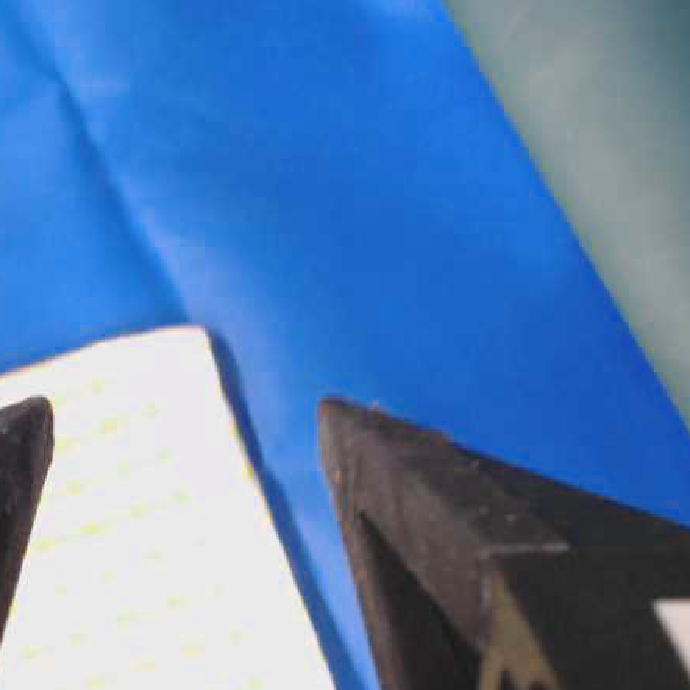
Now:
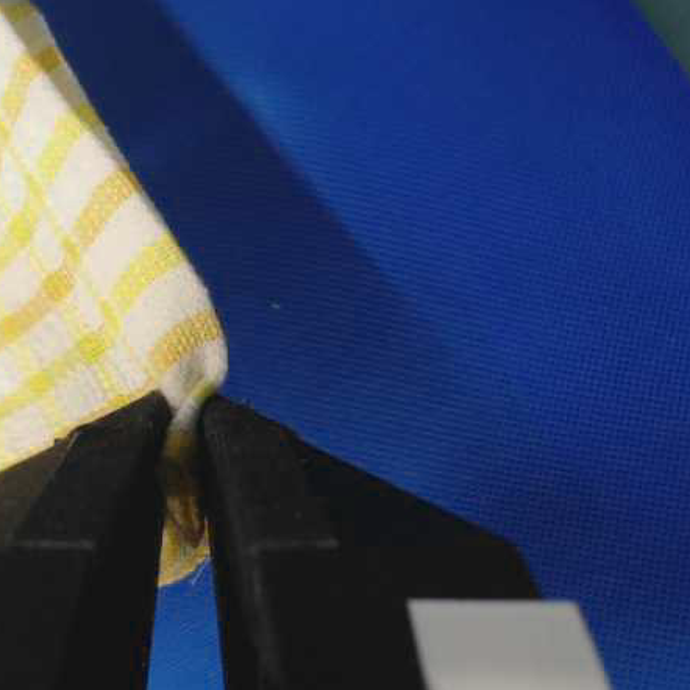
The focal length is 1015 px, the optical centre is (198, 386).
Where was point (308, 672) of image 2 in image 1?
on the gripper
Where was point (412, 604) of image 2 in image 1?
on the gripper
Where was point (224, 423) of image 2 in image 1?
on the gripper
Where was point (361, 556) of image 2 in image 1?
on the gripper
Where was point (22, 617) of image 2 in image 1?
on the gripper
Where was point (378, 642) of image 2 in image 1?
on the gripper
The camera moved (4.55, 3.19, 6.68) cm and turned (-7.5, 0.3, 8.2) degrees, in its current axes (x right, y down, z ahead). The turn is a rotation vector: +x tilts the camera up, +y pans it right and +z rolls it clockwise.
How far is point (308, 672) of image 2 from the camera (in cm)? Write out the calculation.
Match in image 1: it moves with the camera, so can't triangulate
Depth by eye: about 7.7 cm
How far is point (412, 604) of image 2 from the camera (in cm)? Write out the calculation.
Match in image 1: it moves with the camera, so can't triangulate
Depth by eye: about 7.9 cm
